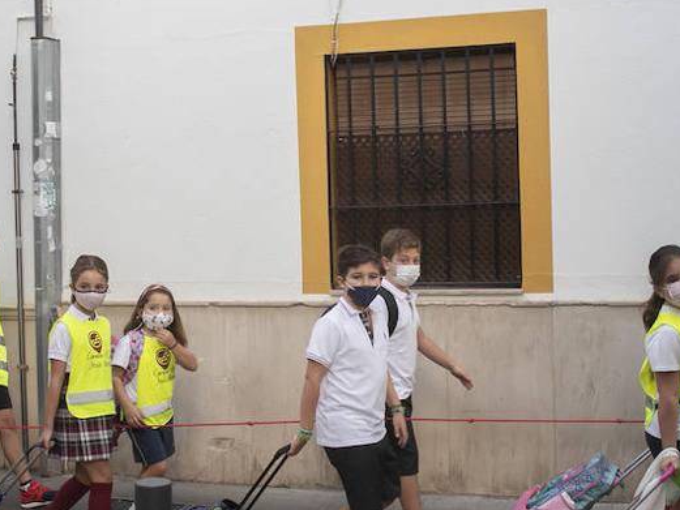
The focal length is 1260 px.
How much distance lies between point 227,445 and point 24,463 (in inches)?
63.5

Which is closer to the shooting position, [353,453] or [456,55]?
[353,453]

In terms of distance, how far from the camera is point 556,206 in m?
7.61

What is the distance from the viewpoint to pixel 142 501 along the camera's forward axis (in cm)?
365

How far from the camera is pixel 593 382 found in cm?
756

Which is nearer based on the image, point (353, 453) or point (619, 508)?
point (353, 453)

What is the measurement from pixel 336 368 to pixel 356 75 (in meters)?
2.89

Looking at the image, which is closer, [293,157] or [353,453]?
[353,453]

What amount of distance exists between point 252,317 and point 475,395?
1515mm

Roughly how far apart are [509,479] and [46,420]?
2.85 m

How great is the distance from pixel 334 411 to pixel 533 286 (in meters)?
2.35

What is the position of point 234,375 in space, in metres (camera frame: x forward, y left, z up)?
(8.21, 0.69, -0.78)

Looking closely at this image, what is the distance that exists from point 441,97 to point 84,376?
2979 millimetres

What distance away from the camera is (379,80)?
8034 mm

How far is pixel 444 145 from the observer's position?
795 centimetres

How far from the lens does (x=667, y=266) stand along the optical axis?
5.49m

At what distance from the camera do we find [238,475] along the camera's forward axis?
8.27 meters

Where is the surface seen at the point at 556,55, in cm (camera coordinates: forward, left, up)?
(756, -130, 120)

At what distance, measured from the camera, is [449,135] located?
7.94 meters

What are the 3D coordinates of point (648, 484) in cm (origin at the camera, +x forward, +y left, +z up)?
(542, -130, -97)

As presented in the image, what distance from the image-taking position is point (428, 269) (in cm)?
801
